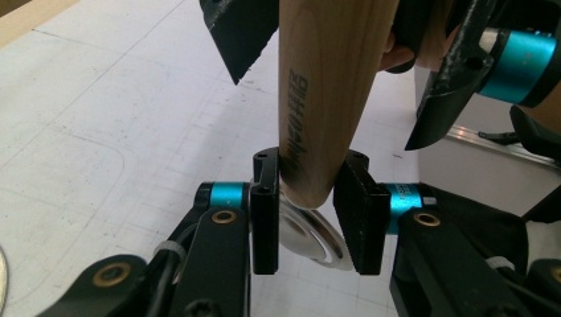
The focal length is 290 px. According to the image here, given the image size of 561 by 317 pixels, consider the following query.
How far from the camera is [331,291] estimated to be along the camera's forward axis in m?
0.221

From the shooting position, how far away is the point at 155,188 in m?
0.256

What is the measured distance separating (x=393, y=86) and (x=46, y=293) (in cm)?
40.9

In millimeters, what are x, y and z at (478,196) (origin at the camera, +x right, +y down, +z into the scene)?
(759, 147, 1083)

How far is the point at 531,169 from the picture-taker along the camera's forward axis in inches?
46.89

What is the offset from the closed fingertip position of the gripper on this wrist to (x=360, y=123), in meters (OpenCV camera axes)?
(0.084, -0.047, 0.221)

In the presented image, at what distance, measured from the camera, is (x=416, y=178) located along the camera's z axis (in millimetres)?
291

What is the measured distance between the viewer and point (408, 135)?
1.075ft

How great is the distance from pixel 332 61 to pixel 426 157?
1258 mm

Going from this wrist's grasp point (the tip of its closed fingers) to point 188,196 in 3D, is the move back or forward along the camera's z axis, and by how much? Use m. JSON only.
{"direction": "forward", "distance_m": 0.142}

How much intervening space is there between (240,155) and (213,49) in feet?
0.587

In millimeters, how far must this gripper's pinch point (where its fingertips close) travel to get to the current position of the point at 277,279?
141

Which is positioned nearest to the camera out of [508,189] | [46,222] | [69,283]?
[69,283]

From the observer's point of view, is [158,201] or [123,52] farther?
[123,52]

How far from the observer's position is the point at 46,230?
22.3 centimetres

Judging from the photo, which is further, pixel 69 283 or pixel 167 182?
pixel 167 182

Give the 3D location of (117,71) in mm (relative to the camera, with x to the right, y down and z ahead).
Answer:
(-192, -102, 337)

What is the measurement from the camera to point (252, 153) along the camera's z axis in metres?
0.289

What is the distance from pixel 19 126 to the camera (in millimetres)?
278

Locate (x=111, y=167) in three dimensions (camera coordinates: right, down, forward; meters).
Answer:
(-0.155, 0.009, 0.263)

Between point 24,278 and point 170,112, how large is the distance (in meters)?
0.183

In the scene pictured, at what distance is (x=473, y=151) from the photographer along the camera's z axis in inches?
48.21

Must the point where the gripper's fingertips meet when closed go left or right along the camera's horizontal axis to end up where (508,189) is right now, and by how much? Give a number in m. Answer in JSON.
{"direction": "right", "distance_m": 0.894}

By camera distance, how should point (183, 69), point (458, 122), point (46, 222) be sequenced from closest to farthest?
1. point (46, 222)
2. point (183, 69)
3. point (458, 122)

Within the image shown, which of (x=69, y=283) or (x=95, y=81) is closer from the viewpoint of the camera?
(x=69, y=283)

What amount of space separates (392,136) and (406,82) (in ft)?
0.360

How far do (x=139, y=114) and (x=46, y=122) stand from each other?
0.087m
